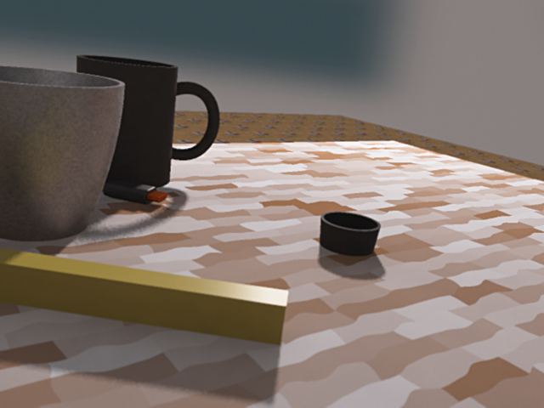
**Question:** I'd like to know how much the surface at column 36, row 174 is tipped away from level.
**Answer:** Roughly 78°

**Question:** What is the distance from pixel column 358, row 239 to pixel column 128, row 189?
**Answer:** Roughly 6 inches

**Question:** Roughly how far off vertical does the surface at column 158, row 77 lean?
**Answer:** Roughly 0°

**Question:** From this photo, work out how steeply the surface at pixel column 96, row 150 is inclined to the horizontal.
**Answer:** Roughly 81°

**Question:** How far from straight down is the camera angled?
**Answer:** Roughly 74°

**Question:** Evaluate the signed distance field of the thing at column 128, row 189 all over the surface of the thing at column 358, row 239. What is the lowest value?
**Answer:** Roughly 4 inches

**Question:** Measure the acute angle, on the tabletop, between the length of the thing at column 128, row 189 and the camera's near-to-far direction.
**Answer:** Roughly 78°

